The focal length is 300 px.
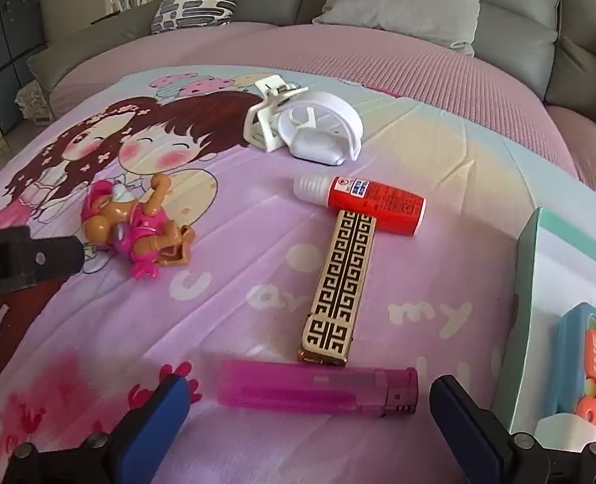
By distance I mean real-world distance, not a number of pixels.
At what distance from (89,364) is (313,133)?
200 mm

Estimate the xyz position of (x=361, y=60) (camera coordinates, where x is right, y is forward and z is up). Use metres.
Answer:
(0.094, 0.407, 0.290)

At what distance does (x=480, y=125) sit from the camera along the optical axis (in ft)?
0.906

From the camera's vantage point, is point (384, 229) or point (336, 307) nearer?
point (336, 307)

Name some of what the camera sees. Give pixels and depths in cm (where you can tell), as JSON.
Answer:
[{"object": "gold patterned lighter", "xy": [341, 283], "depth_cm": 13.2}, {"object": "blue-and-orange case", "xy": [582, 351]}, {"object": "white clip-on holder", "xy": [307, 128], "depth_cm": 21.0}, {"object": "teal-edged tray", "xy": [523, 287], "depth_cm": 11.7}, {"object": "red correction-fluid bottle", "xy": [376, 199], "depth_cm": 15.9}]

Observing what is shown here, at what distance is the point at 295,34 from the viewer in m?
0.550

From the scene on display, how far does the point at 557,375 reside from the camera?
0.303 ft

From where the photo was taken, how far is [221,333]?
0.422ft

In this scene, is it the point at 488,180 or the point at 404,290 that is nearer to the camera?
the point at 404,290

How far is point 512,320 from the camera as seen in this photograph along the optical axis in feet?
0.400

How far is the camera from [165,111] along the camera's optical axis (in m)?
0.274

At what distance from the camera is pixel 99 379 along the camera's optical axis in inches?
4.36

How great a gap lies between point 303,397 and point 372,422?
30mm

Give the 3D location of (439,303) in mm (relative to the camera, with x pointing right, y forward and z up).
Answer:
(70, 135, -29)

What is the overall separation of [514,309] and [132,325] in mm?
195

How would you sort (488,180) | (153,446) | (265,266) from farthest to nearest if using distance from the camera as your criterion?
(488,180) → (265,266) → (153,446)

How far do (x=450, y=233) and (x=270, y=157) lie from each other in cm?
13.0

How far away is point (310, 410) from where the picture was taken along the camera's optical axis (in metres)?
0.102
